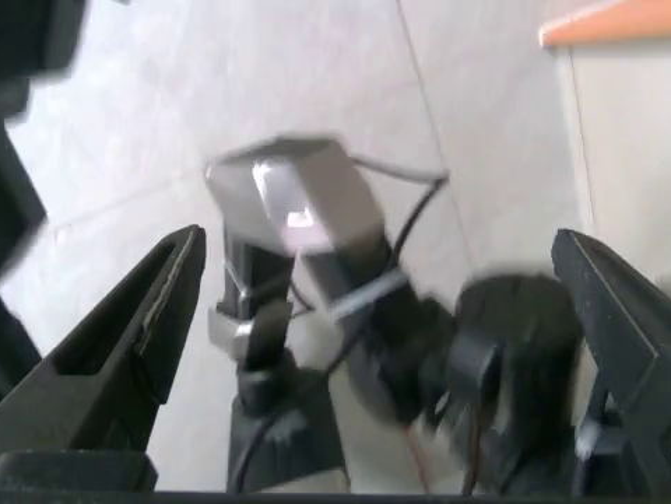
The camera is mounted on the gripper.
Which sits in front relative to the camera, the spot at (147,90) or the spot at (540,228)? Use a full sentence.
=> Of the spot at (147,90) and the spot at (540,228), the lower depth value goes to the spot at (147,90).
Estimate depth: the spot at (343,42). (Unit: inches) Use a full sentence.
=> In camera coordinates, the spot at (343,42) has a depth of 27 inches.
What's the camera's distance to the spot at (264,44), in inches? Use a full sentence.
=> The z-distance from the camera to the spot at (264,44) is 26 inches.
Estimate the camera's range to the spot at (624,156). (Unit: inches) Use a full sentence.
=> The range from the camera to the spot at (624,156) is 26 inches.
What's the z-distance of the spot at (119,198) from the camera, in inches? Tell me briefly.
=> The depth at the spot at (119,198) is 27 inches.
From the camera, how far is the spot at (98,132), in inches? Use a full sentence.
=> The estimated depth of the spot at (98,132) from the camera is 26 inches.
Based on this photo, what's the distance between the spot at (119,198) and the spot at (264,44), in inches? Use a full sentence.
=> The vector from the spot at (119,198) to the spot at (264,44) has a length of 12 inches.
